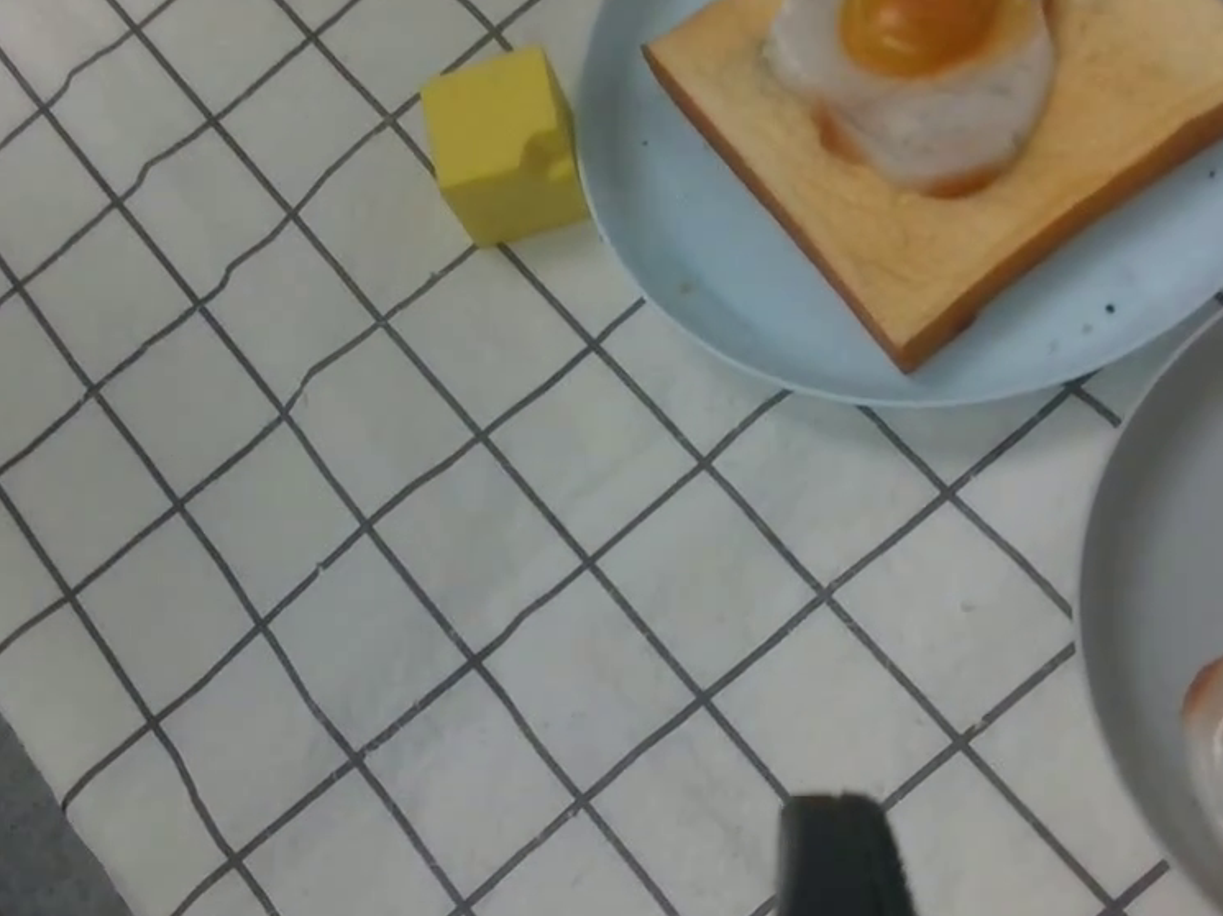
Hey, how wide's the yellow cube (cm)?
A gripper closing on the yellow cube needs an opening of about 3.7 centimeters.
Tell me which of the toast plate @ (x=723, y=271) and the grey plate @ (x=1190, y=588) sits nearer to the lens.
Of the grey plate @ (x=1190, y=588) and the toast plate @ (x=723, y=271), the one nearer the lens is the grey plate.
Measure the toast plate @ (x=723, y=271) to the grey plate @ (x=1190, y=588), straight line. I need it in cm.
In the real scene, the toast plate @ (x=723, y=271) and the grey plate @ (x=1190, y=588) are separated by 14.3 centimeters, point to point.
